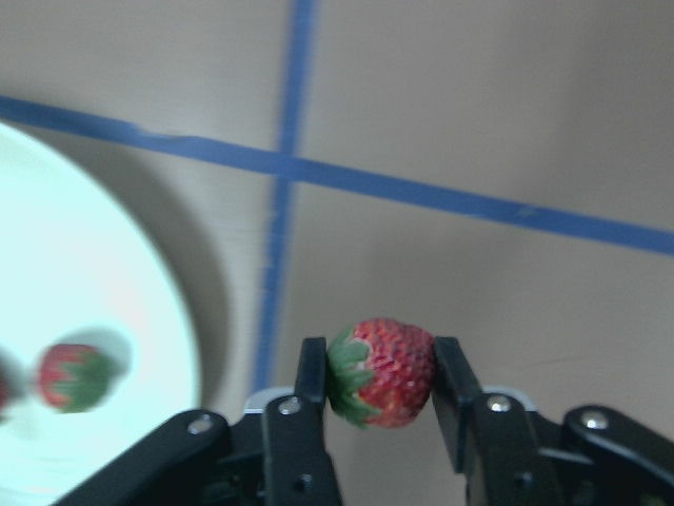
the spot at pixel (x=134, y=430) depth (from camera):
224 mm
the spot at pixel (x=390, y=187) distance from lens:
199 mm
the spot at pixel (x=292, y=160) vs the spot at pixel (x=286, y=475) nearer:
the spot at pixel (x=286, y=475)
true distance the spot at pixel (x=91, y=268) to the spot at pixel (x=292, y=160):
96 mm
